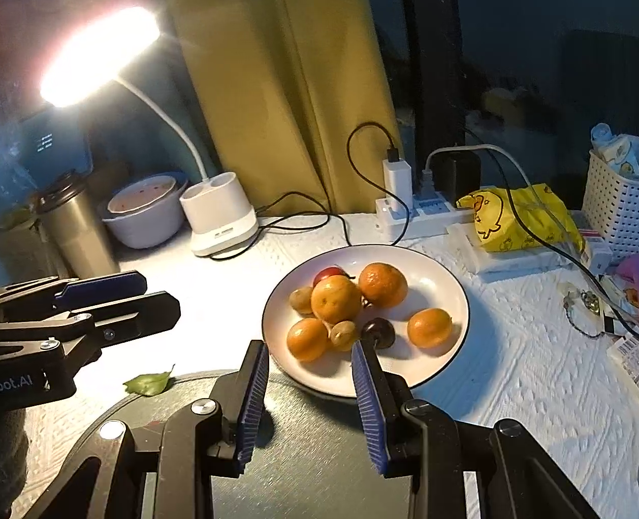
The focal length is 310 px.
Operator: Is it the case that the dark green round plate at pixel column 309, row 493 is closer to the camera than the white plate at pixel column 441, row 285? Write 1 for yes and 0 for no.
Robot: 1
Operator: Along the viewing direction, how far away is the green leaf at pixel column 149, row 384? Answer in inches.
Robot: Approximately 9.6 in.
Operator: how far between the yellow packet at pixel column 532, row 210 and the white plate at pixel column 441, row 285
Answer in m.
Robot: About 0.137 m, straight-line.
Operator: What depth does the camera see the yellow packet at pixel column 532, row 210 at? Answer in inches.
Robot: About 10.8 in from the camera.
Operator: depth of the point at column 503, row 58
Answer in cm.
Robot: 32.9 cm from the camera.
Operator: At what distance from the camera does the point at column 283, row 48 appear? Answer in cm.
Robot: Looks like 30.8 cm.
